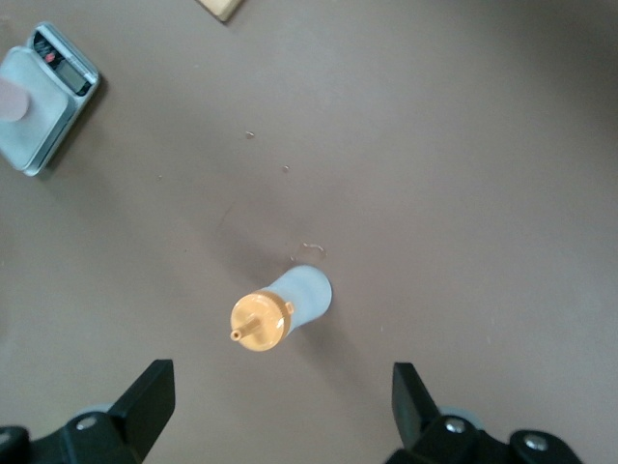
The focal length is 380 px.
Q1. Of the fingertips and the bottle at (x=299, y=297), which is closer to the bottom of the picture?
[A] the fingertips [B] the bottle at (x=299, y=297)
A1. A

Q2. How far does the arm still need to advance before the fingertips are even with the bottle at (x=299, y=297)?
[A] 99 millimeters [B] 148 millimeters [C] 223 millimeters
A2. C

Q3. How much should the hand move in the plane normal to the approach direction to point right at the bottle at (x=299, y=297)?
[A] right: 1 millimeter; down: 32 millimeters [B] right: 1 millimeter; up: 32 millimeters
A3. A

